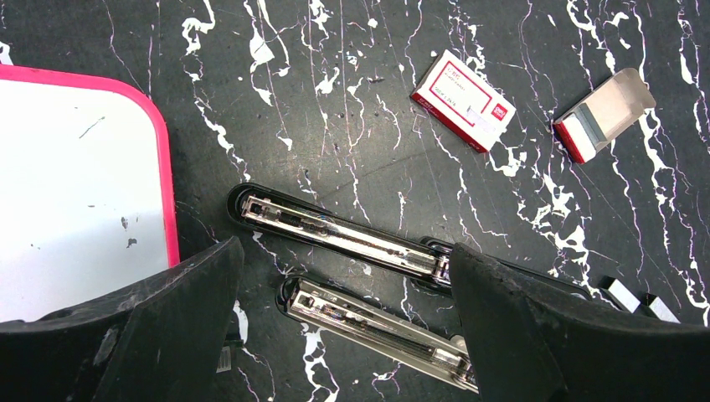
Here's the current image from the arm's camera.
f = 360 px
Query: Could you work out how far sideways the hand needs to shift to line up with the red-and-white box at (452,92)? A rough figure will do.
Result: Right by 8 cm
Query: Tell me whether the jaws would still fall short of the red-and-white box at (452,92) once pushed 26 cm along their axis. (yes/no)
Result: No
